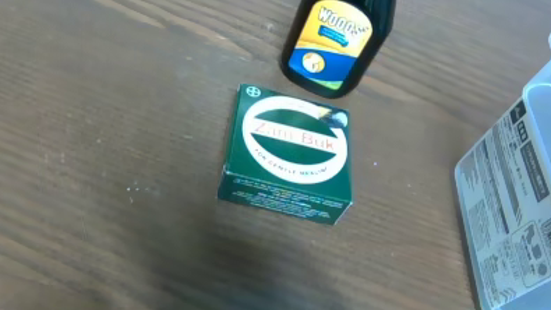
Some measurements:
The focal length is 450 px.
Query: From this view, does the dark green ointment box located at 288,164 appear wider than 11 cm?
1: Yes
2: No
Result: 2: No
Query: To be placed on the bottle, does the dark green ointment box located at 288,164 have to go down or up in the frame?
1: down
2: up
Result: 2: up
